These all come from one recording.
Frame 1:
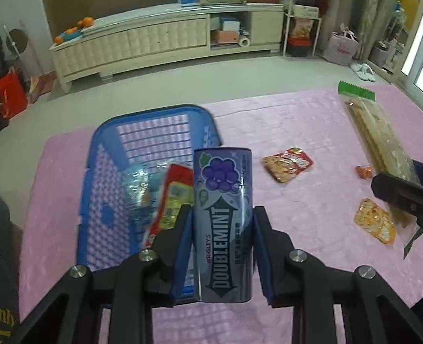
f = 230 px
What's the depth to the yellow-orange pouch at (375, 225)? Measured from the camera, the yellow-orange pouch at (375, 225) is 12.8 inches away.
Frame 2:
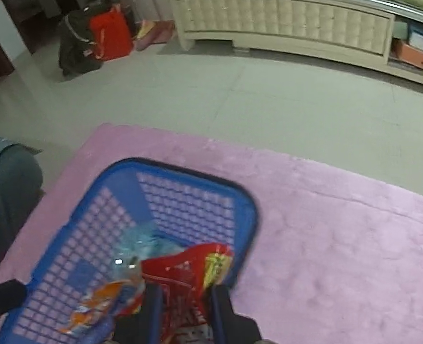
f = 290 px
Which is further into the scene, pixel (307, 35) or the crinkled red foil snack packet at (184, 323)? Of pixel (307, 35) and the crinkled red foil snack packet at (184, 323), the one with the larger depth is pixel (307, 35).
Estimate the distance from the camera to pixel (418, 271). Measured from the camera, pixel (418, 271) is 11.0 inches away.
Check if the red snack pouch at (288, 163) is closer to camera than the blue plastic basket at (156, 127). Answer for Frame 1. no
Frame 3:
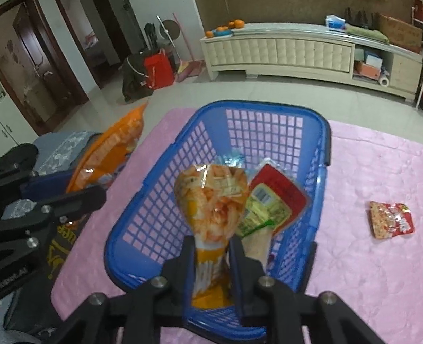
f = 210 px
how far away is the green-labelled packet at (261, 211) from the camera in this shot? From the lens, the green-labelled packet at (261, 211) is about 9.1 inches away.
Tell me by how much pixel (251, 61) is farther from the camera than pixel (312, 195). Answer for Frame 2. The depth of pixel (251, 61) exceeds that of pixel (312, 195) by 41.6 inches.
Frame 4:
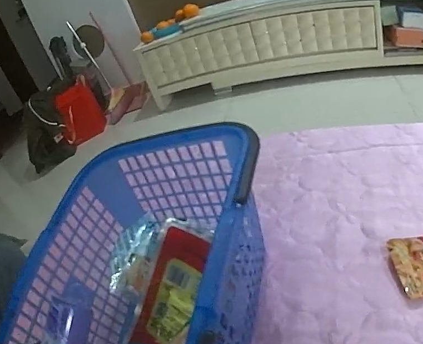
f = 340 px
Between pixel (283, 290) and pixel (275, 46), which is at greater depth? Seen from the camera, of pixel (283, 290) and pixel (275, 46) the further one is pixel (275, 46).
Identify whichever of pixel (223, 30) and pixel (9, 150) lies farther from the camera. As for pixel (223, 30) and pixel (9, 150), the farther away is pixel (9, 150).
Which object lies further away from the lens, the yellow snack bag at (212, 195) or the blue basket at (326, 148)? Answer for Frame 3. Looking at the yellow snack bag at (212, 195) and the blue basket at (326, 148), the one further back is the blue basket.
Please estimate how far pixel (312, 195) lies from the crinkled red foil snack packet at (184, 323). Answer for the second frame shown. Going straight from pixel (312, 195) to the crinkled red foil snack packet at (184, 323) covers 11.8 inches.
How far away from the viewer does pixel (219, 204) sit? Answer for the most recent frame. Along the camera's viewing axis, pixel (219, 204) is 12.0 inches out.
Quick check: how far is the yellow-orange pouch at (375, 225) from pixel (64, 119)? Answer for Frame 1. Measured point to point, the yellow-orange pouch at (375, 225) and pixel (64, 119) are 60.2 inches apart.
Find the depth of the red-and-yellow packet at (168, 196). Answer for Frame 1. Along the camera's viewing axis, the red-and-yellow packet at (168, 196) is 12.3 inches out.
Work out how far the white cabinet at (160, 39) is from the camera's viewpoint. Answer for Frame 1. The distance between the lens and the white cabinet at (160, 39) is 52.3 inches.
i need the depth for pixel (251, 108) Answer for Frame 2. Relative to the camera, pixel (251, 108) sits at a depth of 46.9 inches.
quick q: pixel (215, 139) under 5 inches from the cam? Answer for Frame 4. no
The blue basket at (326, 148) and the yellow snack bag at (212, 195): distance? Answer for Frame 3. distance from the blue basket at (326, 148) to the yellow snack bag at (212, 195) is roughly 5.3 inches
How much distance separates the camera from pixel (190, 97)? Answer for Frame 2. The depth at pixel (190, 97) is 51.2 inches.
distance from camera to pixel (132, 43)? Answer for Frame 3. Pixel (132, 43) appears at a camera distance of 98.8 inches.
